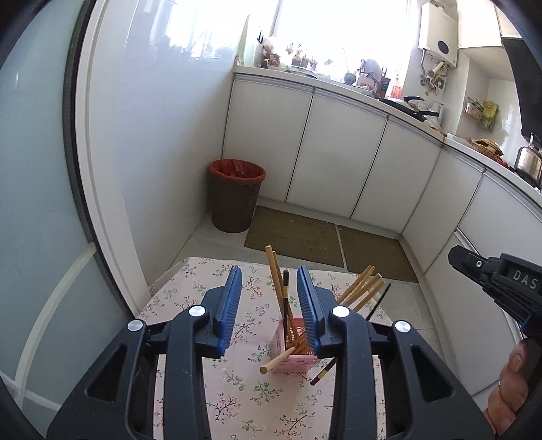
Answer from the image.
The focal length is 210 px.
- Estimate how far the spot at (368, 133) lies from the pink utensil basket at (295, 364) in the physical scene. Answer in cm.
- 101.6 cm
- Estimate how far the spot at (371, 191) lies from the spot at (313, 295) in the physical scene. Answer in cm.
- 113.3 cm
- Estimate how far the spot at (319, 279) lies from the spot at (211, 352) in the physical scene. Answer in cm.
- 45.8 cm
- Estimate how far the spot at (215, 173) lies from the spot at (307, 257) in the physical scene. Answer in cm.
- 55.8 cm
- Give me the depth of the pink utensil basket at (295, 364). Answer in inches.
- 10.8 in
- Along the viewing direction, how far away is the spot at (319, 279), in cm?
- 49.1 cm
